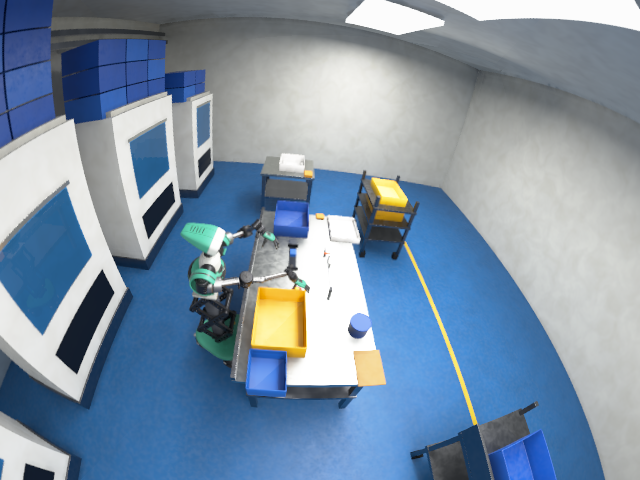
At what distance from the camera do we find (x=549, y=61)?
181.2 centimetres

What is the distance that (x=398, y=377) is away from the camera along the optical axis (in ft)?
7.998

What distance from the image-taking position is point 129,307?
251.2cm

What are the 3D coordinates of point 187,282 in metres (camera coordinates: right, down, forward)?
(-1.696, 0.544, 3.021)

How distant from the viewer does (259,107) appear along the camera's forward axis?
17.702 ft

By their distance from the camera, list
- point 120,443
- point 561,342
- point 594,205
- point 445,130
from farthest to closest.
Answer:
point 445,130 → point 561,342 → point 594,205 → point 120,443

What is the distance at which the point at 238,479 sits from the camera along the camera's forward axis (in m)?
1.427

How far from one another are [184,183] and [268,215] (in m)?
2.571

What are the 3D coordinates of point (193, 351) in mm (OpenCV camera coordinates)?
(-1311, 1155, 2320)

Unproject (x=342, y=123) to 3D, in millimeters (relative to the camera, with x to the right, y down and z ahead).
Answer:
(534, -2765, 5769)

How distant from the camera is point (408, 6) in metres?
2.170

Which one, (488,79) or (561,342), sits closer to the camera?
(561,342)

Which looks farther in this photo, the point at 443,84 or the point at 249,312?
the point at 443,84

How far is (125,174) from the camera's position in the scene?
7.485 feet

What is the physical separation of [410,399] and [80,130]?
14.848ft

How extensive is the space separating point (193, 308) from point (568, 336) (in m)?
5.035

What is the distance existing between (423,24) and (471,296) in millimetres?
4060

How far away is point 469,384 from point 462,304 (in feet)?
4.326

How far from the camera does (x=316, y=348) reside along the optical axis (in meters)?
1.722

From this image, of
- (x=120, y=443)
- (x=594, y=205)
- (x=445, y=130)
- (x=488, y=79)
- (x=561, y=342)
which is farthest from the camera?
(x=445, y=130)

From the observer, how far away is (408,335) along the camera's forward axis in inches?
114.10

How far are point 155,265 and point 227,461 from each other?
8.715 ft
